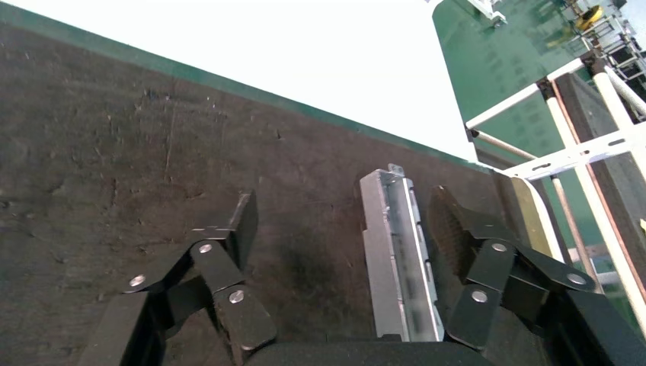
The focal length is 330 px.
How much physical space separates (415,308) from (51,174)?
0.19m

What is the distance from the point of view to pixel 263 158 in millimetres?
193

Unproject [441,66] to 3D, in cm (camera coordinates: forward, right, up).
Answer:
(65.7, 23.4, 23.9)

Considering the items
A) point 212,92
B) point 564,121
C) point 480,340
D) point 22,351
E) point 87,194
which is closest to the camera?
point 480,340

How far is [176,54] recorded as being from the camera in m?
0.24

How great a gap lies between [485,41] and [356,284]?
3004mm

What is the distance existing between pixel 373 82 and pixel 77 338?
1.431 ft

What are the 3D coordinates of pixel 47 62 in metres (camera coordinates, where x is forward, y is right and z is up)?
(0.145, -0.122, 0.055)

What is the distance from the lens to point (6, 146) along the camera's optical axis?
0.415 ft

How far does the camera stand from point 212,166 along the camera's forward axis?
0.565 feet

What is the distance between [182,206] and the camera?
0.16 m

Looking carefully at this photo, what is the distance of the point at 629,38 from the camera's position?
4123 millimetres

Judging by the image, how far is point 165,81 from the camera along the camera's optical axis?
0.17 metres

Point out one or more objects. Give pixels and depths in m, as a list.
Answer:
- black container [152, 145]: 0.158 m

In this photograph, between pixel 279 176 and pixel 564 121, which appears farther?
pixel 564 121

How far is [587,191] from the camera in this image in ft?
2.68

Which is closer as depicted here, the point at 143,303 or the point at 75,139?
the point at 143,303

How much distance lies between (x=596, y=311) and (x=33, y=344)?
171 millimetres
